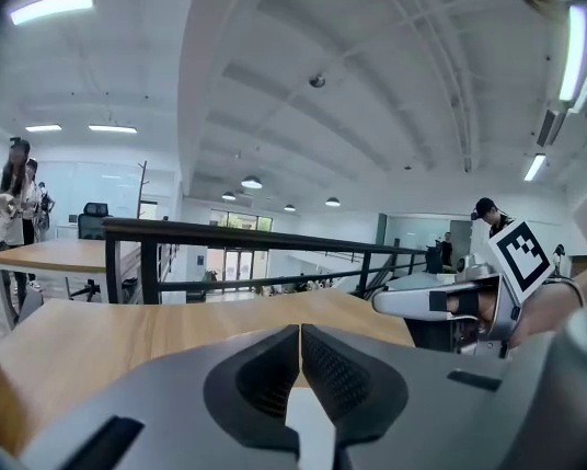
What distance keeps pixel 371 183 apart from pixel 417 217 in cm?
211.7

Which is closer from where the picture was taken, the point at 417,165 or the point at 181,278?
the point at 181,278

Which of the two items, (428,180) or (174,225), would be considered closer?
(174,225)

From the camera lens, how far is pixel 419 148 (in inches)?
133.74

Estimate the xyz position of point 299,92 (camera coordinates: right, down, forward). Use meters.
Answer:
(0.092, -2.812, 2.715)

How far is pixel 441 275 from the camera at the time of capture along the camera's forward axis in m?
1.26

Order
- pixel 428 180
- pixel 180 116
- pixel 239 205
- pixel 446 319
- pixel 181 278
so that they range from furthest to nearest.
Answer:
1. pixel 239 205
2. pixel 428 180
3. pixel 181 278
4. pixel 180 116
5. pixel 446 319

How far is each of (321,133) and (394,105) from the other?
1901 mm

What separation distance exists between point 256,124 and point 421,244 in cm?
642.1

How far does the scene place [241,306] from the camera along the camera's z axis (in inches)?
21.19

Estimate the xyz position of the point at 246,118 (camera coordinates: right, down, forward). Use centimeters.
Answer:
(-113.0, -279.4, 349.2)

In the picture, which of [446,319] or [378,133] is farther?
[378,133]

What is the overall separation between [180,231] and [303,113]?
3.74 metres

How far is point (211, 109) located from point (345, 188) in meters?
5.28

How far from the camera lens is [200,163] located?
18.913ft

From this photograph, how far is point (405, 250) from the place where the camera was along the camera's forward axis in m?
1.73

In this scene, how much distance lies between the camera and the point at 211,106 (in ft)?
9.91

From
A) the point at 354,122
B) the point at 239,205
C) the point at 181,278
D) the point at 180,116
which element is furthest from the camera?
the point at 239,205

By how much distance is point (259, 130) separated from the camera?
390.5cm

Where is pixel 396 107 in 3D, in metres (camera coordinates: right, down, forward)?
(1.985, -2.526, 2.473)

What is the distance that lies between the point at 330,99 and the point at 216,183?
5675 millimetres

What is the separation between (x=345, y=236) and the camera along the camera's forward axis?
650.6cm

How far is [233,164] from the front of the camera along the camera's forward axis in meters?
5.87
